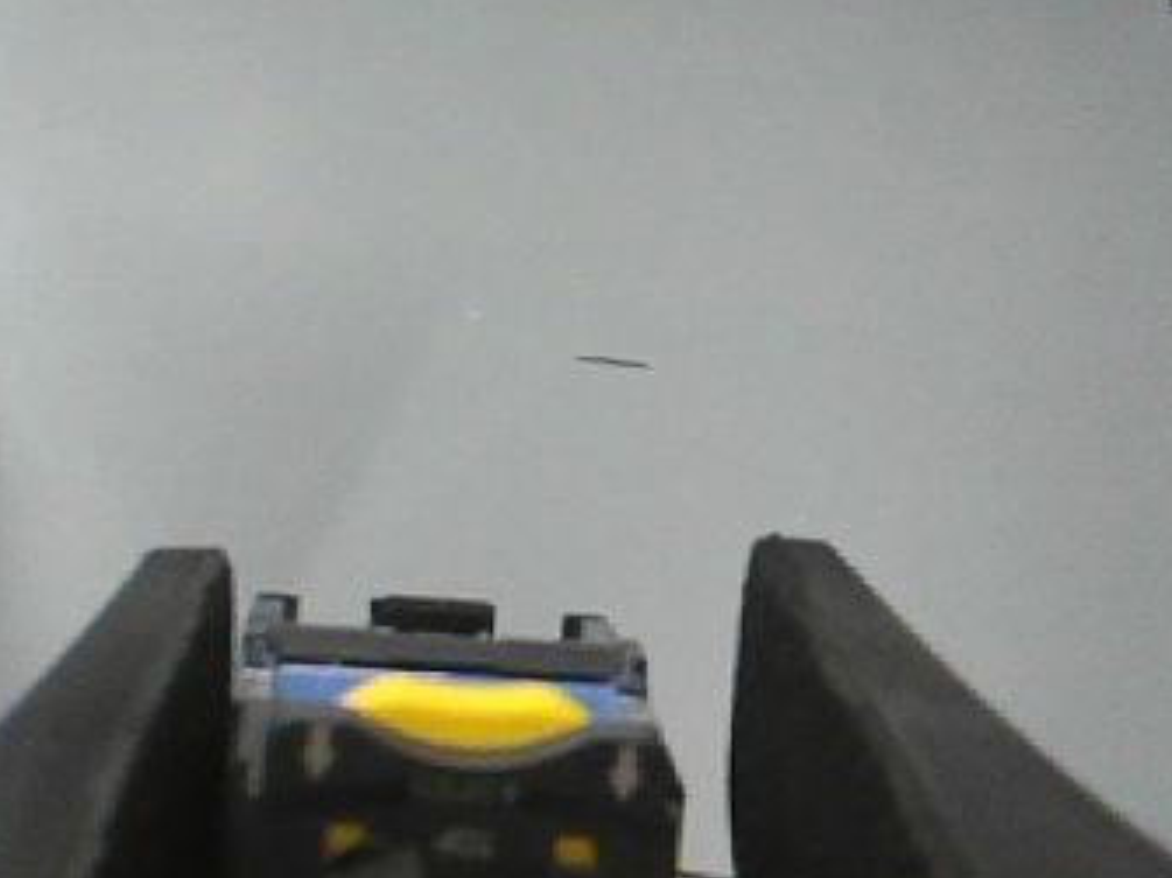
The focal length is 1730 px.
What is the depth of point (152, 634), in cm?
10.4
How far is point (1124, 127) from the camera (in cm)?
260.8
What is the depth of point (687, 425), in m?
1.95
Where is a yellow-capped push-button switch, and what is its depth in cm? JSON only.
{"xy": [428, 708], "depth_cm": 10.8}
